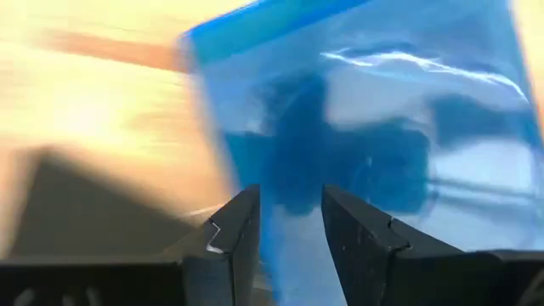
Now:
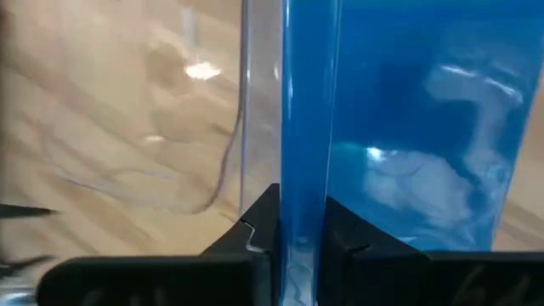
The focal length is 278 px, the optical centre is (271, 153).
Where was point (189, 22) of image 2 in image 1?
out of view
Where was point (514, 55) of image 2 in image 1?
out of view
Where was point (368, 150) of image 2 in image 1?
out of view
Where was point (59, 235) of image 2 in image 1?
out of view
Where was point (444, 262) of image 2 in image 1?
on the gripper
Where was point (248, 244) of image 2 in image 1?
on the gripper
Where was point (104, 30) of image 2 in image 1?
out of view
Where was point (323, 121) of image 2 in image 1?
moved
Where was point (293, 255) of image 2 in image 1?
moved
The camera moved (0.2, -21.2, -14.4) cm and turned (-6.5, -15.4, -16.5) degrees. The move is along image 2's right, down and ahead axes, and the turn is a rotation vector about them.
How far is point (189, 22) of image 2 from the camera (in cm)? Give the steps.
Match in image 1: out of view, so can't triangulate
Estimated depth ≈ 27.4 cm
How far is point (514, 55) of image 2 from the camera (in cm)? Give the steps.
Match in image 1: out of view, so can't triangulate
Estimated depth ≈ 16.3 cm
